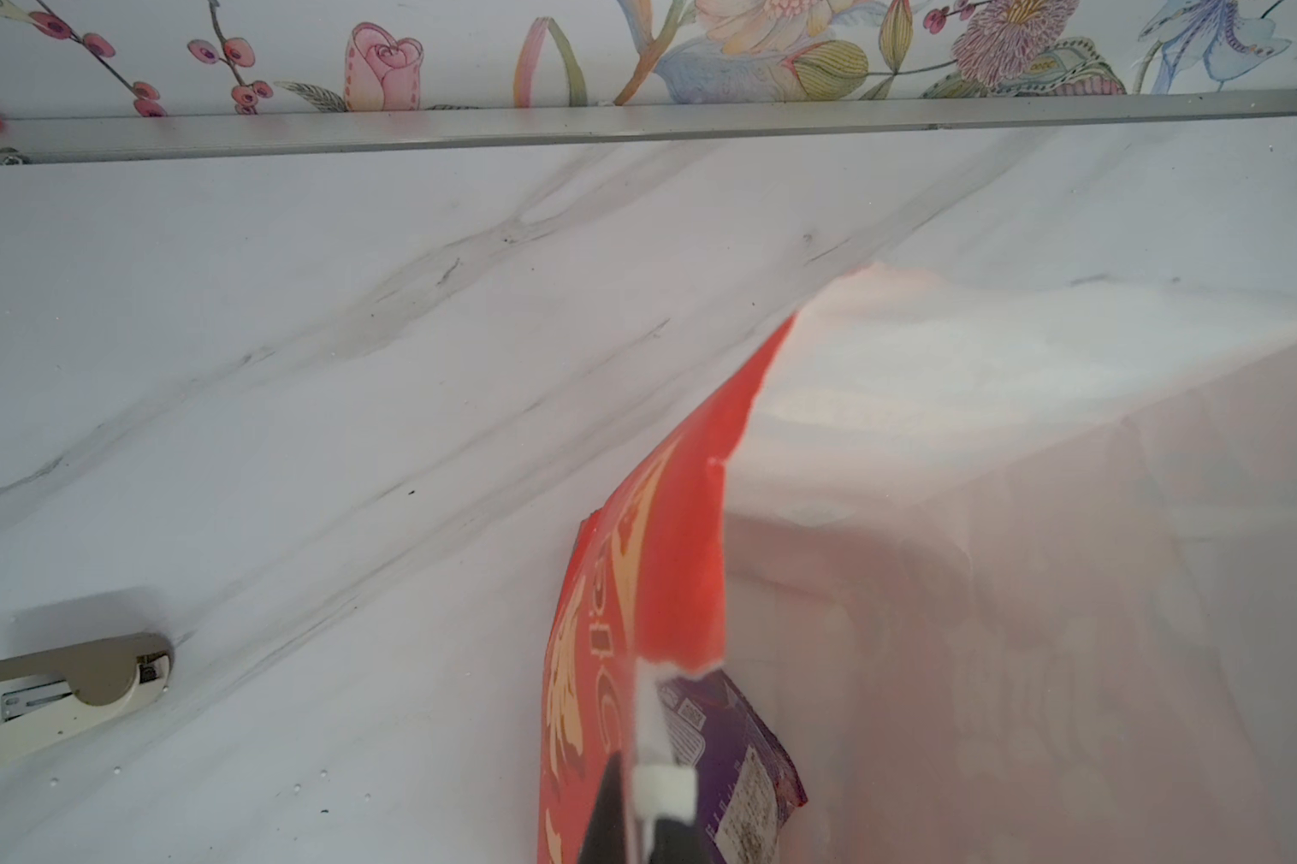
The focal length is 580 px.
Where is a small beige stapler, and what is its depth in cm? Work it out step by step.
Pixel: (113, 671)
Opposite edges: (68, 646), (86, 728)
Size in pixels = √((86 − 68)² + (728 − 646)²) = 84 px
True size ≈ 3.4 cm
Depth = focal length × true size ÷ size in pixels = 580 × 3.4 ÷ 84 = 23.5 cm
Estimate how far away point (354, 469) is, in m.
0.309
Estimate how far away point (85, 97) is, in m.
0.334
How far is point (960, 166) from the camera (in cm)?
42.1
